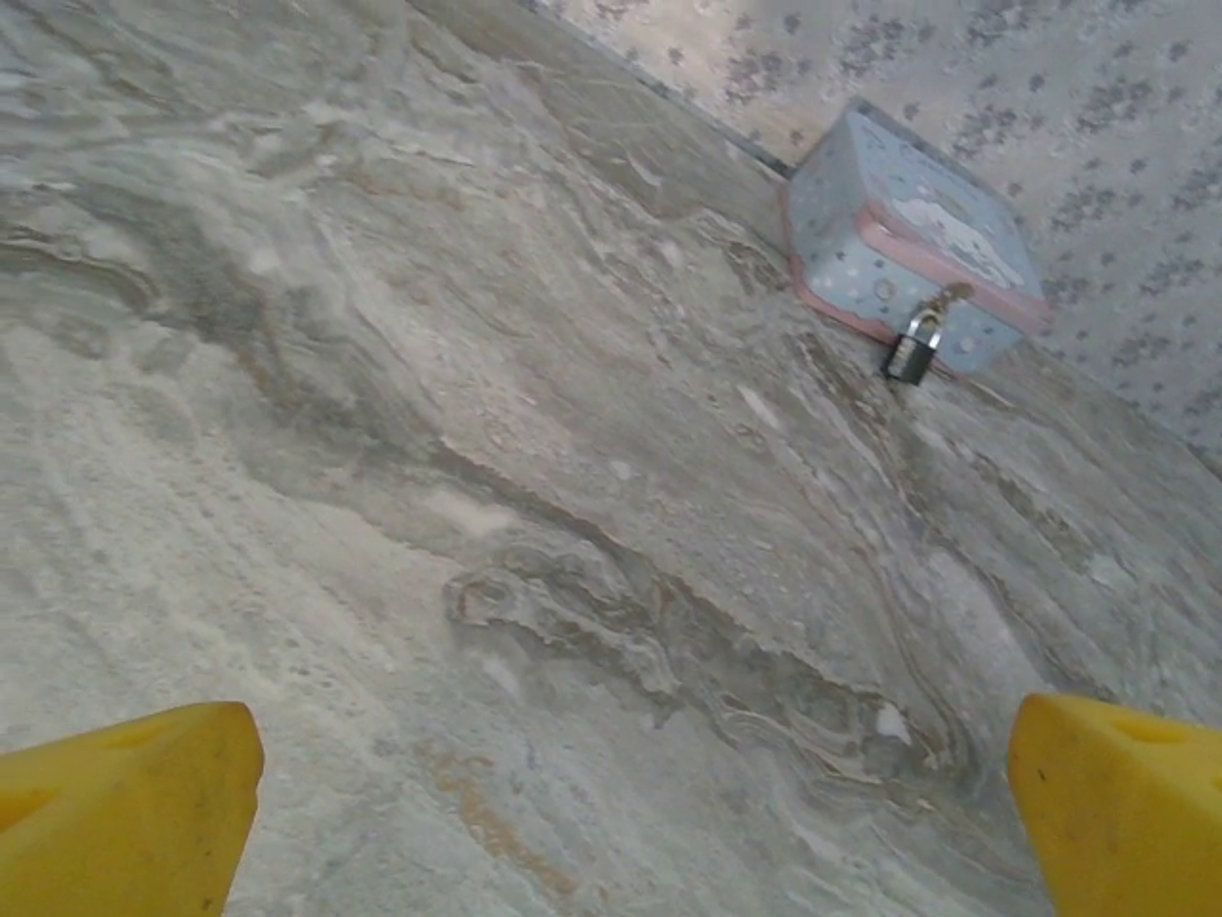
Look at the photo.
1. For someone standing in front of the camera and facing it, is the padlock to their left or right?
Left.
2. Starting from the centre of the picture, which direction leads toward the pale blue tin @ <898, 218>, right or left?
Right.
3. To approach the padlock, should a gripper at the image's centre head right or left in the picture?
Right.
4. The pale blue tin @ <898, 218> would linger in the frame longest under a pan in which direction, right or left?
Right.
